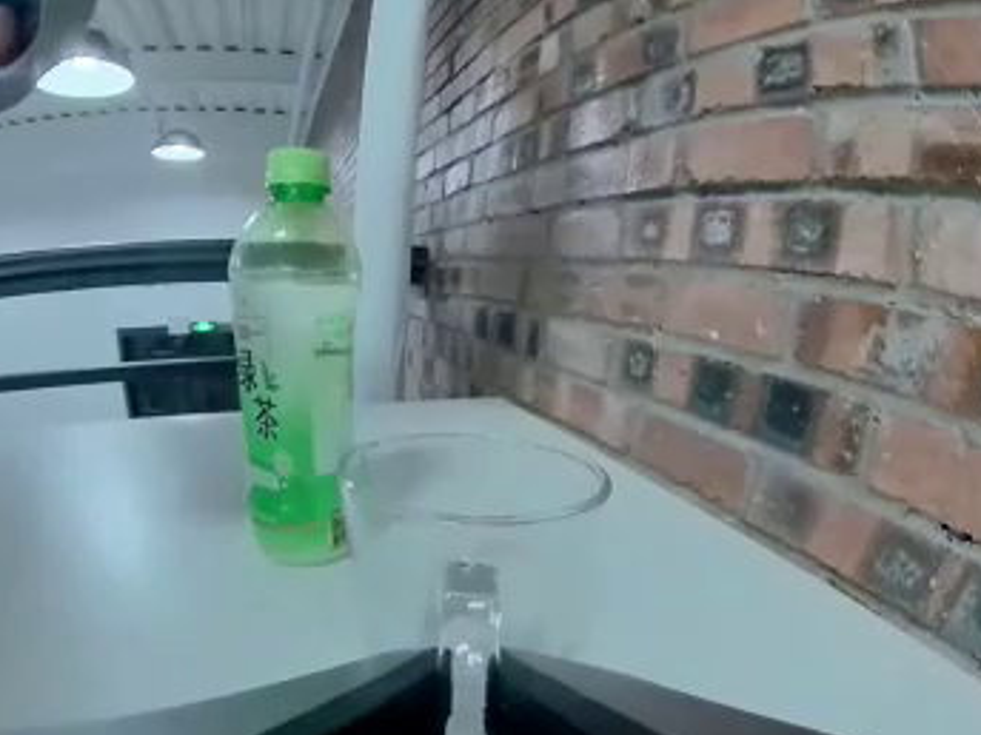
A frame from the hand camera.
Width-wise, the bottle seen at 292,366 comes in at 6cm.
